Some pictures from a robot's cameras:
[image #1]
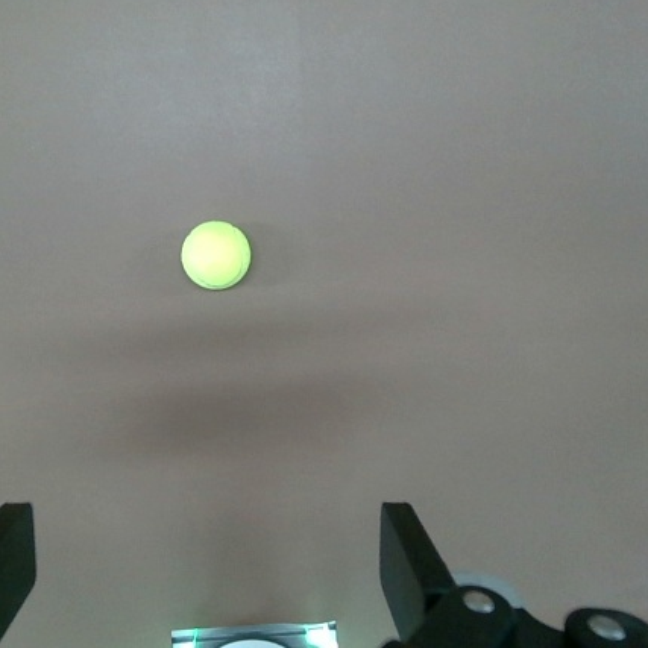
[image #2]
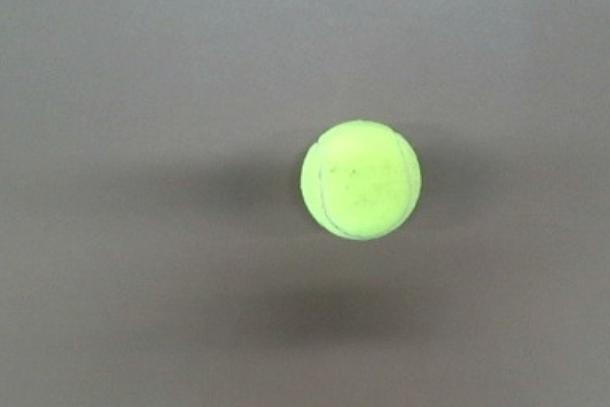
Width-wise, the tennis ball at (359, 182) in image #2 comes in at 6.3 centimetres.
